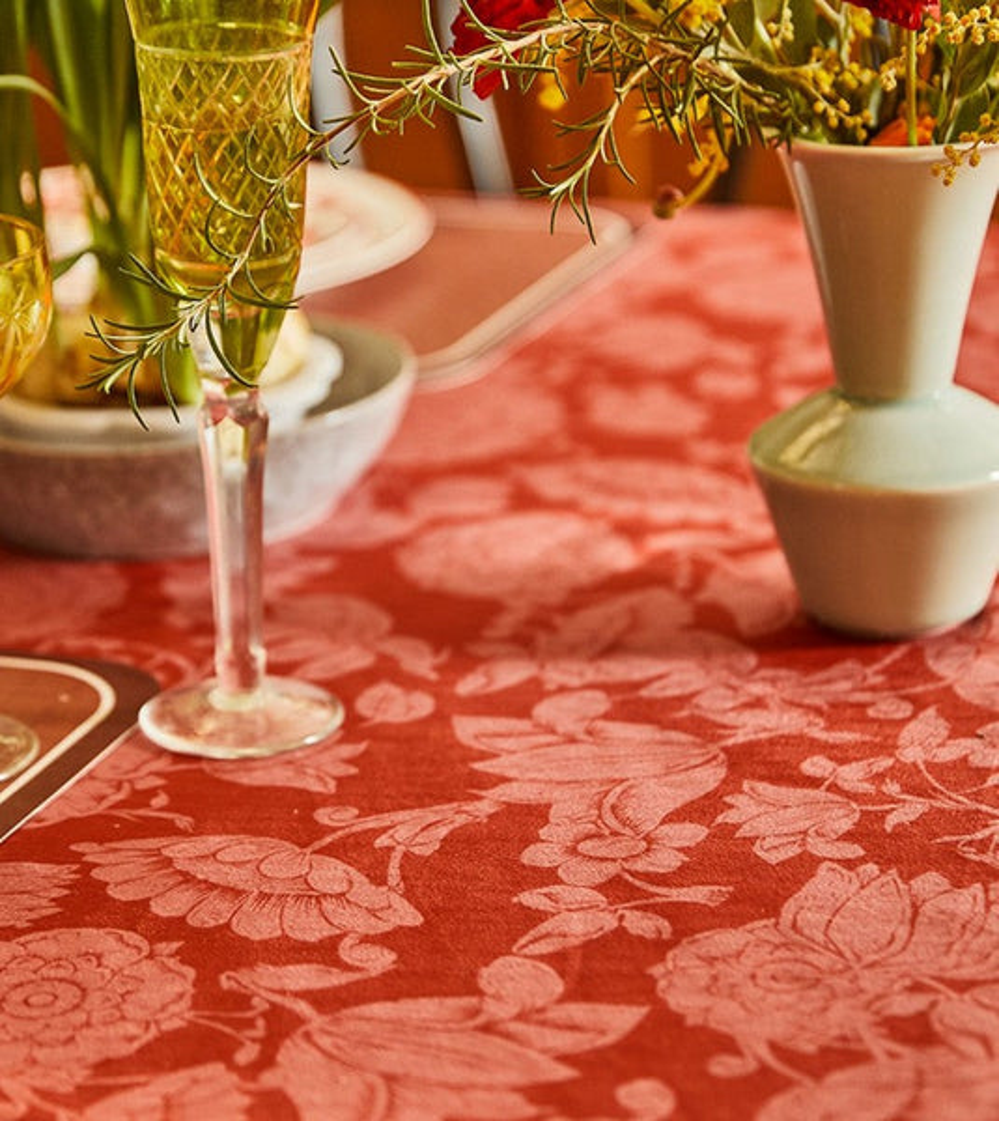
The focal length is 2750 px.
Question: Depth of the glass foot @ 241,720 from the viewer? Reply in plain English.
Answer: 35.2 inches.

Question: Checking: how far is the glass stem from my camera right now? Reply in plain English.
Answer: Roughly 34.8 inches from the viewpoint.

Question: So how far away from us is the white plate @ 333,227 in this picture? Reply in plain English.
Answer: Depth: 50.0 inches.

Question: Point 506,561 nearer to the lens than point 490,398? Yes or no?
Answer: Yes.

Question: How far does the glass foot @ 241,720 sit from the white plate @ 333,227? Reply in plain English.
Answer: 16.9 inches or so.

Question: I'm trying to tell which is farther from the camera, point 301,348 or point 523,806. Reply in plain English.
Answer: Looks like point 301,348.

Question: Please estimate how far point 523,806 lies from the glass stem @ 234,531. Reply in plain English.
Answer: They're about 5.3 inches apart.

